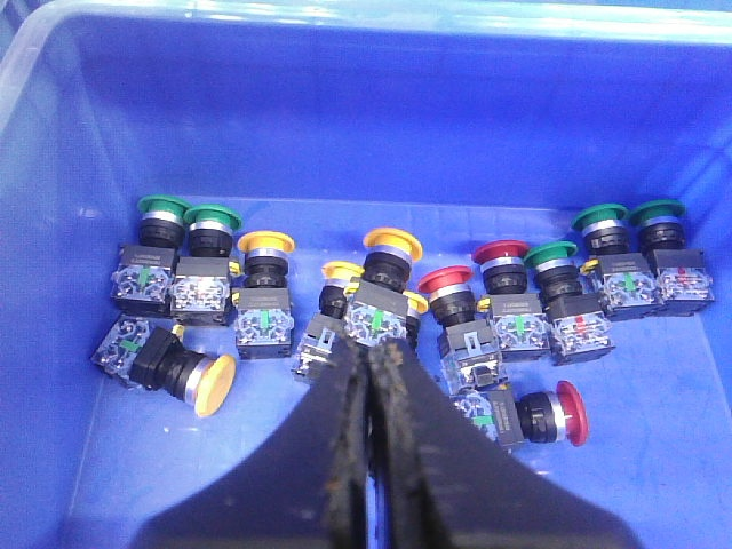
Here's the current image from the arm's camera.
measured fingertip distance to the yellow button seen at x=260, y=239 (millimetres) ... 267
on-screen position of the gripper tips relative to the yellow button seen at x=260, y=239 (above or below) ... below
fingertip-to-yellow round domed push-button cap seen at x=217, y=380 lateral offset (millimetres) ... left: 84
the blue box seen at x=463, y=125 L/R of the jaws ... right
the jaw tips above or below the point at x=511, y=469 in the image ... above
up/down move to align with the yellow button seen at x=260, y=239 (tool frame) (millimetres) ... down: 51
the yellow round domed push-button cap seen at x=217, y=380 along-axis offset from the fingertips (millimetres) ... 185
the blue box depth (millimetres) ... 353
